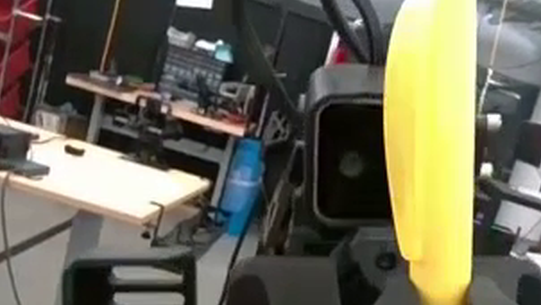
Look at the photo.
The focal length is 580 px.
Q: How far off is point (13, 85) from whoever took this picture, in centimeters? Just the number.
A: 473.0
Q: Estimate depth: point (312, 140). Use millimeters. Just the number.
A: 188
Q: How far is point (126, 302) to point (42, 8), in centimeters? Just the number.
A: 500.8
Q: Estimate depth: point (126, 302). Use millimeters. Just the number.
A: 184
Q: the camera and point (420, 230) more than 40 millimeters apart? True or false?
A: true
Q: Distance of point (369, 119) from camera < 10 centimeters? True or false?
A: false
